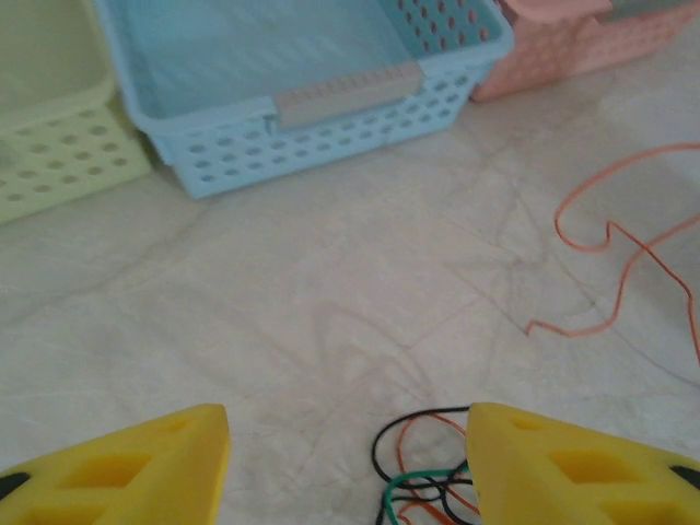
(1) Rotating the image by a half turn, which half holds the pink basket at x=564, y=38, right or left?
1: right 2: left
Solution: 2
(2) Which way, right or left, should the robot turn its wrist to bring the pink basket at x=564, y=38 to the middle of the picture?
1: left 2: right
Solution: 2
